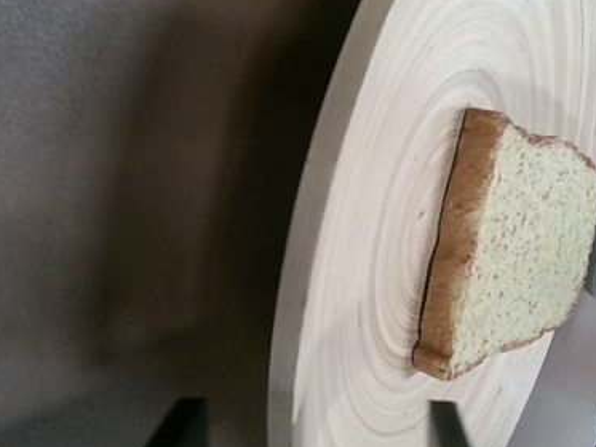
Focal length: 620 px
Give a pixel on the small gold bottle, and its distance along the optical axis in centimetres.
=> small gold bottle not found
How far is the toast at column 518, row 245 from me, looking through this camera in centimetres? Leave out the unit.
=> 28.3
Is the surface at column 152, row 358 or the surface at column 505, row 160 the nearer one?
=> surface at column 152, row 358
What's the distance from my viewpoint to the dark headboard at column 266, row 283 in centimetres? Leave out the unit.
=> not in the image
